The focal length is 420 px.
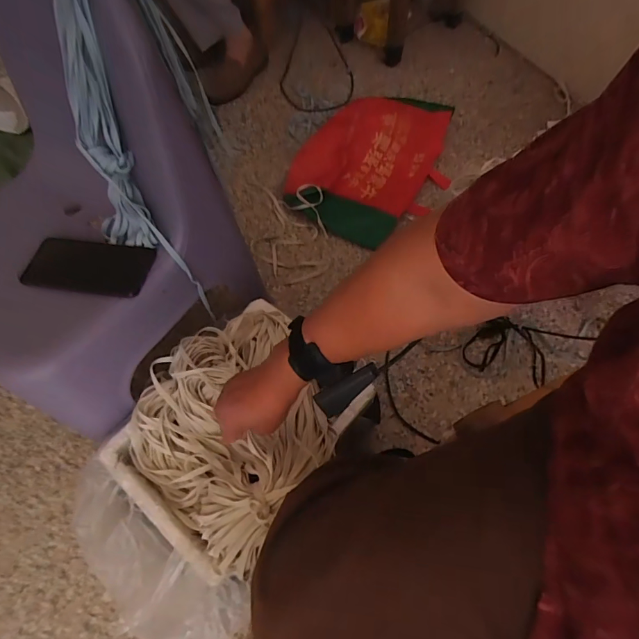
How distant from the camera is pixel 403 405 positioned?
76.3 centimetres

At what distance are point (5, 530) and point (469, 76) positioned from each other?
1398 millimetres

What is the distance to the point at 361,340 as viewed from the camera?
37.3 cm

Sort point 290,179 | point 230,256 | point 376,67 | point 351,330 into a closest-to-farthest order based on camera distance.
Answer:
point 351,330 < point 230,256 < point 290,179 < point 376,67

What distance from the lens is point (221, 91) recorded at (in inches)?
48.82

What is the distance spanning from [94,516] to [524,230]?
0.64m

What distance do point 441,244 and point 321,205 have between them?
2.248ft

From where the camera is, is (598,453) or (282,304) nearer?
(598,453)

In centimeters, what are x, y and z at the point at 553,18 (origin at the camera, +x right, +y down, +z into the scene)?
(71.3, -91.6, 126.2)

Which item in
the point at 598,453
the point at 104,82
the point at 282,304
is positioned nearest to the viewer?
the point at 598,453

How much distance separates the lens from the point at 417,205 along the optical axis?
0.96m

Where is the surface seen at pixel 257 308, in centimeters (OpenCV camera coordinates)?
(-10.3, -1.9, 69.0)

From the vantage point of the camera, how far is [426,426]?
74.8 cm

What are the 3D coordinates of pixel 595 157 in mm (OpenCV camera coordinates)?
(123, -72, 185)

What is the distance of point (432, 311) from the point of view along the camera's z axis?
329mm

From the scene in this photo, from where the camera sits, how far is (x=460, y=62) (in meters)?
1.10

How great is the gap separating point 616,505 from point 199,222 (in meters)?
0.53

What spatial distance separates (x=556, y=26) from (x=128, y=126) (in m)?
1.43

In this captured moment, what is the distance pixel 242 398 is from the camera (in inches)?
17.40

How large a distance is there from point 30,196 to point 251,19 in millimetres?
882

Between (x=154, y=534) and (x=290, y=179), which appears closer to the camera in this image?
(x=154, y=534)

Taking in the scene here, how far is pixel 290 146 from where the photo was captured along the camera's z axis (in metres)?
1.09
